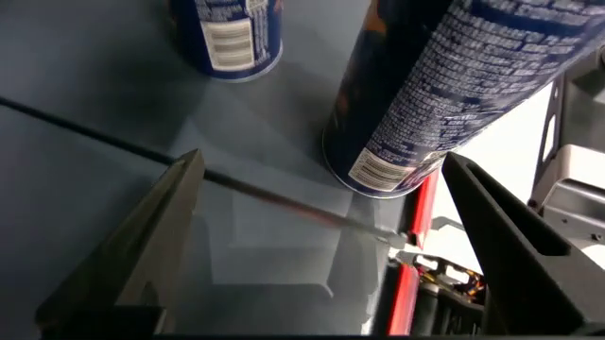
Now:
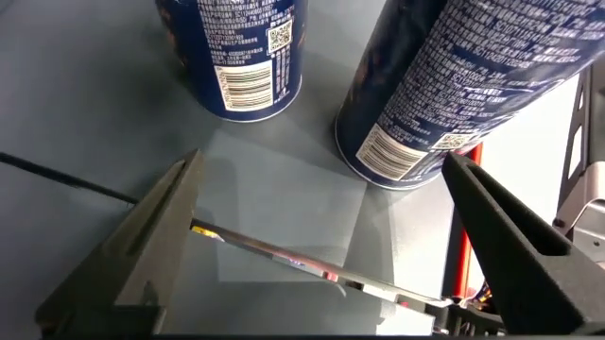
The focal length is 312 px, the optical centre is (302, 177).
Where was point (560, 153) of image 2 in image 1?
[536, 139]
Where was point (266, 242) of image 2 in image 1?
[244, 181]
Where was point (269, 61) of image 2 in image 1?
[248, 19]
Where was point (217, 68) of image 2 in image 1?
[203, 25]
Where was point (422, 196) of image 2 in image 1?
hidden
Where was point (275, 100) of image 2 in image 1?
[256, 61]
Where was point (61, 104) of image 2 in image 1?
[66, 62]
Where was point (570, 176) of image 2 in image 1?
[544, 159]
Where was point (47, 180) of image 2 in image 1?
[52, 126]
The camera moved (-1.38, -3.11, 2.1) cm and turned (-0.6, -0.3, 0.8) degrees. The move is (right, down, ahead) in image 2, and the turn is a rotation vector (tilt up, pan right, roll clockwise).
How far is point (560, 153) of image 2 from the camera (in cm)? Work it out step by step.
Same point in image 1: (536, 139)
Lens distortion: small
With the camera's turn undone = (536, 139) rotated by (0.6, 0.3, -0.8) degrees = (538, 132)
Disparity in x = 538 − 560 = -22 px
Pixels from centre = 538 − 302 = 236 px
Depth = (focal length × move right − pixels from centre × move ahead) ÷ disparity = (312 × (-1.38) − 236 × 2.1) ÷ (-22) = (-430.56 − 495.6) ÷ (-22) = -926.16 ÷ (-22) = 42.1 cm
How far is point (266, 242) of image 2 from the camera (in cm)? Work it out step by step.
Same point in image 1: (244, 181)
Lens distortion: small
With the camera's turn undone = (244, 181) rotated by (0.6, 0.3, -0.8) degrees = (246, 179)
Disparity in y = 179 − 242 = -63 px
Pixels from centre = 179 − 177 = 2 px
Depth = (focal length × move down − pixels from centre × move ahead) ÷ disparity = (312 × (-3.11) − 2 × 2.1) ÷ (-63) = (-970.32 − 4.2) ÷ (-63) = -974.52 ÷ (-63) = 15.5 cm
